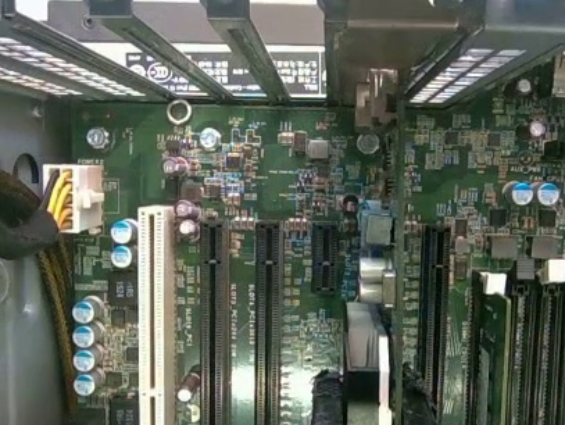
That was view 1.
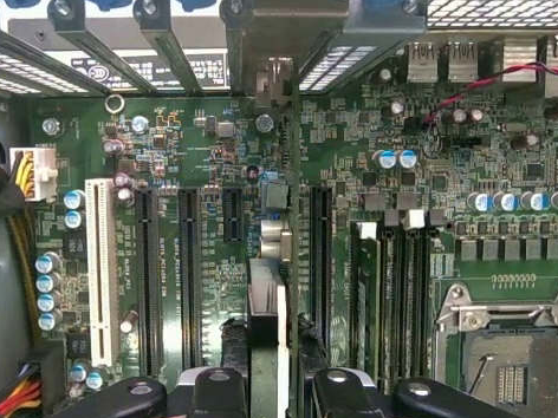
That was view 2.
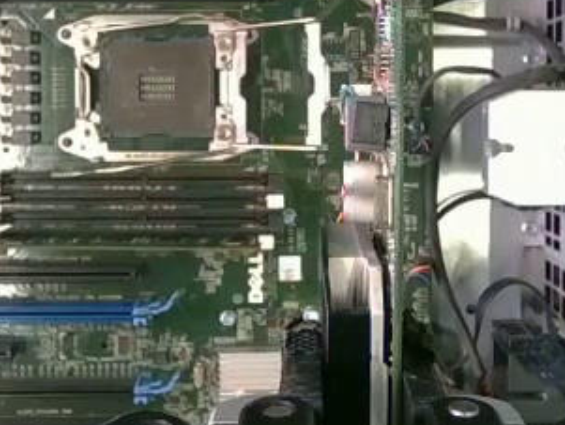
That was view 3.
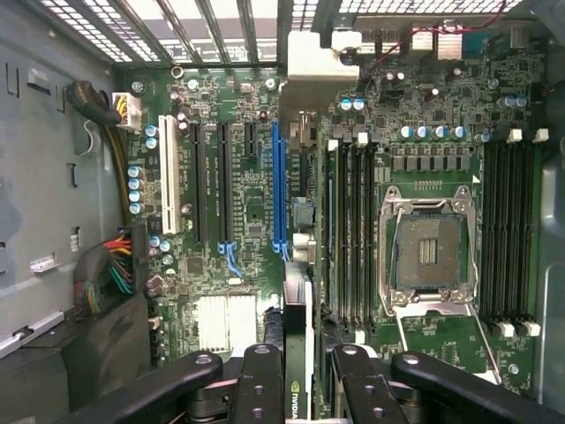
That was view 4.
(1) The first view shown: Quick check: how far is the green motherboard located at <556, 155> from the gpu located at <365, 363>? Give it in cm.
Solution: The estimated distance from the gpu located at <365, 363> to the green motherboard located at <556, 155> is 11.3 cm.
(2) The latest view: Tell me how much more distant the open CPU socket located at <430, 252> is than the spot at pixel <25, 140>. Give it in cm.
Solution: The difference in camera distance, the open CPU socket located at <430, 252> minus the spot at pixel <25, 140>, is 10.3 cm.
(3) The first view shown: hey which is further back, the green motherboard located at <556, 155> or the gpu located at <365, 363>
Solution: Between the green motherboard located at <556, 155> and the gpu located at <365, 363>, the greater distance from the camera belongs to the green motherboard.
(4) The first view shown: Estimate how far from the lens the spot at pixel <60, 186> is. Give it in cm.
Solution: The estimated depth of the spot at pixel <60, 186> from the camera is 18.4 cm.
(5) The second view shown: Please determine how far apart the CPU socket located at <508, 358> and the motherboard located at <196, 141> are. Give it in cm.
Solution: The real-world distance between the CPU socket located at <508, 358> and the motherboard located at <196, 141> is approximately 18.5 cm.
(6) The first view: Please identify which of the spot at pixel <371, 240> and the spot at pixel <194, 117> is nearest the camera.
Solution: Between the spot at pixel <371, 240> and the spot at pixel <194, 117>, the one closer to the camera is the spot at pixel <371, 240>.
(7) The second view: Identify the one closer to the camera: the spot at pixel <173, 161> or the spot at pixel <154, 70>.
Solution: In the comparison between the spot at pixel <173, 161> and the spot at pixel <154, 70>, the closer to the camera is the spot at pixel <154, 70>.
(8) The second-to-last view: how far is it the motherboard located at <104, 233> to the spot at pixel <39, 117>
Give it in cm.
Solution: Going straight from the motherboard located at <104, 233> to the spot at pixel <39, 117> covers 6.9 cm.
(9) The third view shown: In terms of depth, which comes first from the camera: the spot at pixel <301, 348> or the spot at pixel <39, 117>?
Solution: The spot at pixel <301, 348> and the spot at pixel <39, 117> differ in depth, and the closer of them is the spot at pixel <301, 348>.
